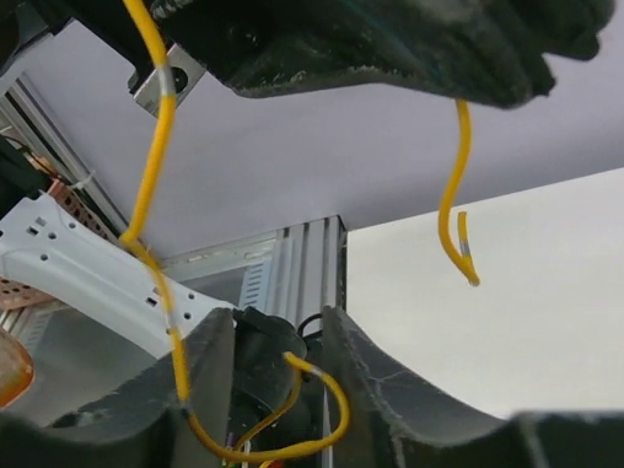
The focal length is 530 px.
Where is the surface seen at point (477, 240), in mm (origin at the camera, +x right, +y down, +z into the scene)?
(185, 8, 610)

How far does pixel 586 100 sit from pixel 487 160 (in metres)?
0.121

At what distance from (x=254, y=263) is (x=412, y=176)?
236 millimetres

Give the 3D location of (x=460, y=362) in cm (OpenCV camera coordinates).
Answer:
(13.9, 12.2, 50.5)

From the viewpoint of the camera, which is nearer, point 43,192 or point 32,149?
point 43,192

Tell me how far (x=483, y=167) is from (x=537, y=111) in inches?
3.50

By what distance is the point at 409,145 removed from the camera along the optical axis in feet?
2.168

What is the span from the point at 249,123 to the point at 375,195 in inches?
7.52

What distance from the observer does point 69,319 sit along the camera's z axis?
2.542 feet

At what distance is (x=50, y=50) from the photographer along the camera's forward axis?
59.2 cm

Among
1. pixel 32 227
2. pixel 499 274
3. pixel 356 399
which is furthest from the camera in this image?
pixel 499 274

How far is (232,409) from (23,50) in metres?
0.285

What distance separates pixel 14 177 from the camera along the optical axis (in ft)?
1.299

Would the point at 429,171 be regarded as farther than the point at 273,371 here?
Yes

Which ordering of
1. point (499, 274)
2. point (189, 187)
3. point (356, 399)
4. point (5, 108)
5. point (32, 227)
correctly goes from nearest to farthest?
1. point (356, 399)
2. point (32, 227)
3. point (499, 274)
4. point (5, 108)
5. point (189, 187)

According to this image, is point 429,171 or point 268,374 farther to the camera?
point 429,171

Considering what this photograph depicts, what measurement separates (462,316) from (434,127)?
9.13 inches

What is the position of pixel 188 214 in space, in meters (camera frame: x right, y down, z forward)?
(-0.177, -0.028, 0.749)

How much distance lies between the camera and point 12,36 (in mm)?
210

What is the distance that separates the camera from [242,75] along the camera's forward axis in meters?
0.115

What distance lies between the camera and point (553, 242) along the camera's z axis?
571 mm

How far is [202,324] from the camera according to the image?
0.123 metres

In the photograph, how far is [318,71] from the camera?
0.311 ft
